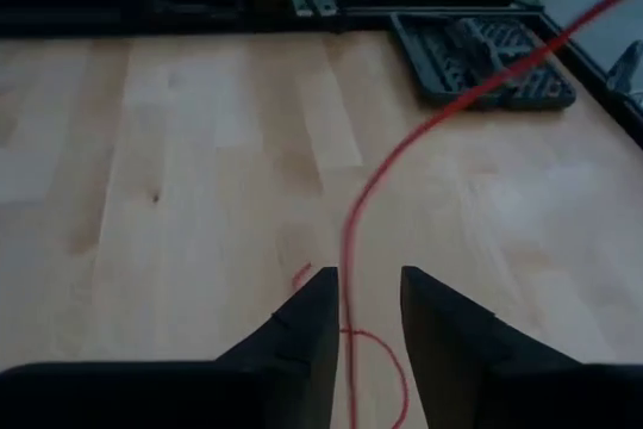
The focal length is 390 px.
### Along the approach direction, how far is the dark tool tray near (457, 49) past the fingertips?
40.2 cm

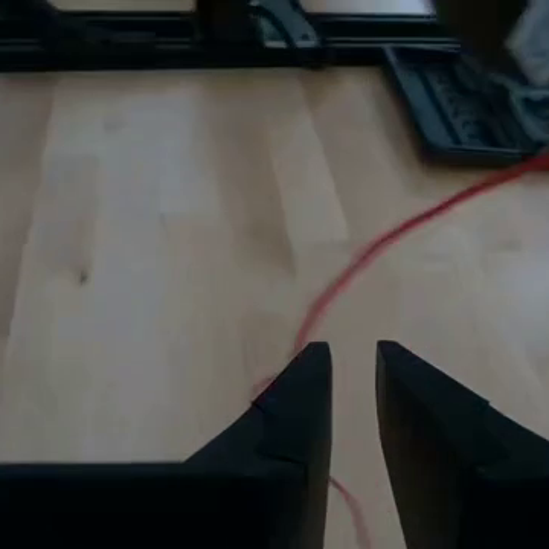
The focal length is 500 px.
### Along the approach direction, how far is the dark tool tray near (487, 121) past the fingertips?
36.0 cm

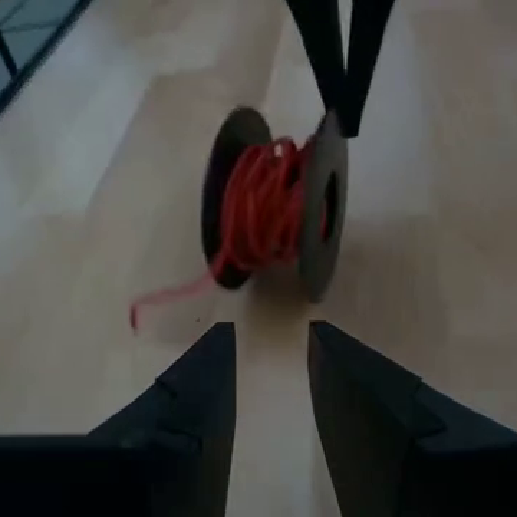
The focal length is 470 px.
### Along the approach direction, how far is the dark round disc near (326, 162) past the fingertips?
6.0 cm

